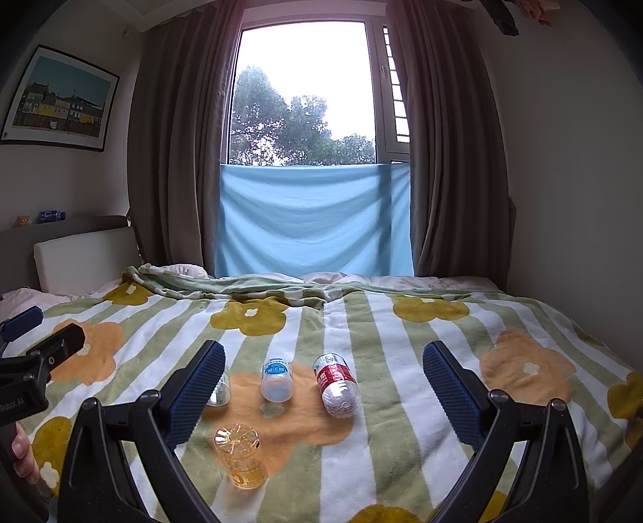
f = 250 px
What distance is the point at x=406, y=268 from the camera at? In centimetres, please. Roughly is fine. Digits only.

140

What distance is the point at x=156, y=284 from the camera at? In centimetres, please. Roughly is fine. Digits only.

85

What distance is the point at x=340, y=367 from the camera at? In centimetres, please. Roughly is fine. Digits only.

41

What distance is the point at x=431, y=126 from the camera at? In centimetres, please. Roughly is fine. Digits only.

107

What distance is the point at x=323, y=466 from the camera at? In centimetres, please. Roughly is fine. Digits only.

26

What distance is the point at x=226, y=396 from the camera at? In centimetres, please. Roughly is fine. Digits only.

36

